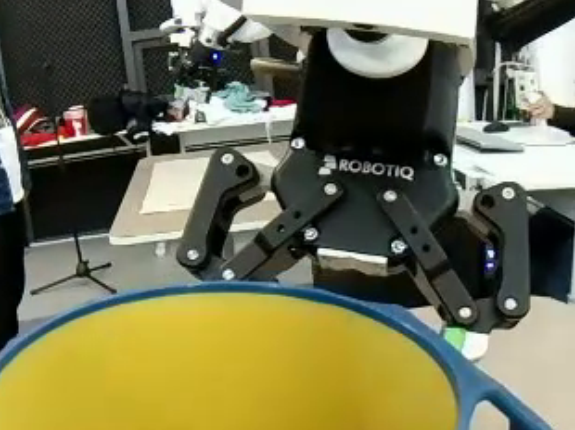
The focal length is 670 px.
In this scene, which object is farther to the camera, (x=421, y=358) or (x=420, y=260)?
(x=420, y=260)

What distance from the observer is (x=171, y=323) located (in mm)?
130

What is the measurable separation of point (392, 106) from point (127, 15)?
4.268 meters

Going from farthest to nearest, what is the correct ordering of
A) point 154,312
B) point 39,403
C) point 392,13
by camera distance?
1. point 392,13
2. point 154,312
3. point 39,403

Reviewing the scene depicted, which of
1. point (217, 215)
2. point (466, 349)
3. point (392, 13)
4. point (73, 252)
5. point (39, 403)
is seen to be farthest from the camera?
point (73, 252)

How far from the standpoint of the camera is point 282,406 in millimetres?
131

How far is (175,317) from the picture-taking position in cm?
13.0

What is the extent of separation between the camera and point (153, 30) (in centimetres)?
426.8

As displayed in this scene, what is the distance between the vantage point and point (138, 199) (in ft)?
5.796

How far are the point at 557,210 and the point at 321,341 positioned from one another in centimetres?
190.0

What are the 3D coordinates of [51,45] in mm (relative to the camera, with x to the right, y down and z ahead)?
(-1514, -1151, 4139)

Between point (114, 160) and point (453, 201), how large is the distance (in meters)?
4.022

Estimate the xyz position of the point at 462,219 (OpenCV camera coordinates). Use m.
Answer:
(0.079, 0.001, 0.297)

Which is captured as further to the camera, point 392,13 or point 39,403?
point 392,13

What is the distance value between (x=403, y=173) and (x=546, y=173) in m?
1.536

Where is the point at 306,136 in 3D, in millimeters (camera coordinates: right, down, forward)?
(9, -34, 289)

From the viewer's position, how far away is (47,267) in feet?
12.698

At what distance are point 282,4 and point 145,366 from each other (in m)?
0.136

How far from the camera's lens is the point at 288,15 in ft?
0.712

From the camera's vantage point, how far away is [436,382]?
10.5 cm

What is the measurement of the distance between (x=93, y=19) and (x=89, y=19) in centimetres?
2.5

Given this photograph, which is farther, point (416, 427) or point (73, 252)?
point (73, 252)

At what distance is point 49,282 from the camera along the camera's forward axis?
11.931 feet
